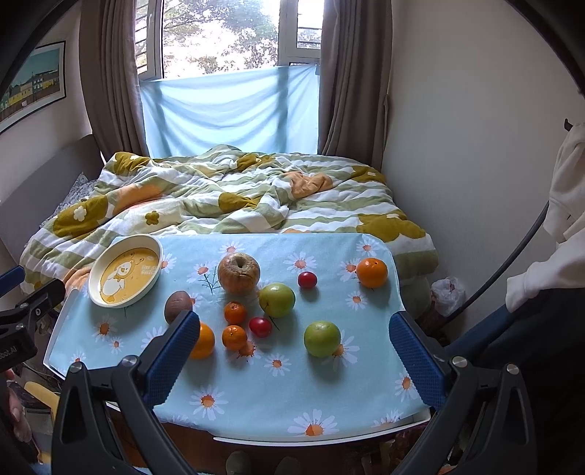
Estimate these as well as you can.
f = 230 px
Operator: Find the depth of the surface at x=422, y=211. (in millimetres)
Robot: 932
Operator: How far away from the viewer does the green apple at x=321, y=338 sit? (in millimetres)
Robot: 277
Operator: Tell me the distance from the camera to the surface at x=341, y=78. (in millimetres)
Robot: 1032
